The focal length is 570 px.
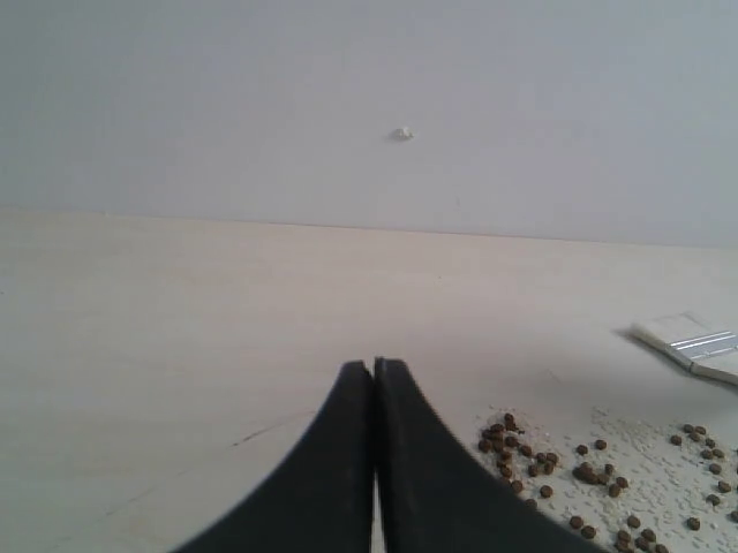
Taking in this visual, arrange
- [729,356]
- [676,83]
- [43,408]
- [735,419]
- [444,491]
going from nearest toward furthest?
[444,491], [43,408], [735,419], [729,356], [676,83]

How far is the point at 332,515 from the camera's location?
66mm

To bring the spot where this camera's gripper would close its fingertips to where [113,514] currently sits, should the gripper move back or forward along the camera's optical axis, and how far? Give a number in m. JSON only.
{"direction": "forward", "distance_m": 0.191}

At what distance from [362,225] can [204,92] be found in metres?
0.24

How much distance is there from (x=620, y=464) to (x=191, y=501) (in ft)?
0.89

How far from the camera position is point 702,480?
1.229 feet

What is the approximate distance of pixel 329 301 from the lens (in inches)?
21.14

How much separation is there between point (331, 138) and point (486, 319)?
26.8 centimetres

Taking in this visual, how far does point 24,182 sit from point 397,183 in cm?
41.1

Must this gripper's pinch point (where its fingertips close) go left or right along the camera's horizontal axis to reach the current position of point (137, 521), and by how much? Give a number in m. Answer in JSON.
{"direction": "left", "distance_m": 0.125}

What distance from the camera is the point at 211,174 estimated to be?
25.33 inches

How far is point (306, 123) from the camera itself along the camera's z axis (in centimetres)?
63.1

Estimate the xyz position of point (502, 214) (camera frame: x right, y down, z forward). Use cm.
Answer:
(17.5, -4.7, 73.5)

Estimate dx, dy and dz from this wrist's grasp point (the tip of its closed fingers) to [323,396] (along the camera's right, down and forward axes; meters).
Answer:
(-0.033, 0.074, 0.293)

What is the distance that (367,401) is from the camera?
9.7 centimetres

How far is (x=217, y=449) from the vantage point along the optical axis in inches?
14.11

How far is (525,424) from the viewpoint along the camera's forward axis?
1.340 ft

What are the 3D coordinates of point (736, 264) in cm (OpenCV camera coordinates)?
(47.9, 1.7, 74.4)

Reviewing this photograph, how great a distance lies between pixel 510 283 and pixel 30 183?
53.0 cm

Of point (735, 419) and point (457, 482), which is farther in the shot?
point (735, 419)

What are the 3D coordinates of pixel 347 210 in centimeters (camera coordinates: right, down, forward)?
(-2.4, -5.0, 69.4)

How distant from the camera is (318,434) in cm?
8.6

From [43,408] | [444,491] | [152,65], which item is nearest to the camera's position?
[444,491]

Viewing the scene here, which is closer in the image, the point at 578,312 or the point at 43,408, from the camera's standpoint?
the point at 43,408

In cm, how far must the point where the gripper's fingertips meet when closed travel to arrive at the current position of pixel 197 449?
27.7

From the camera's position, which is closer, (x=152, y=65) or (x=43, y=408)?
(x=43, y=408)

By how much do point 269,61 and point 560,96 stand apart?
1.101ft
